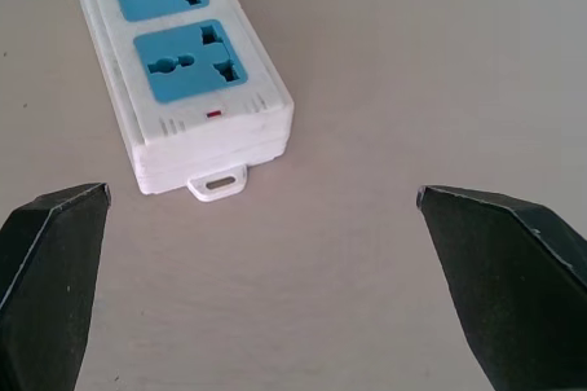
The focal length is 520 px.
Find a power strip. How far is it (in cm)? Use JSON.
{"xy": [202, 102], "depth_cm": 17.6}
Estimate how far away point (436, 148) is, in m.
0.21
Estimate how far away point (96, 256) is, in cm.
9.6
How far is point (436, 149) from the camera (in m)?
0.21
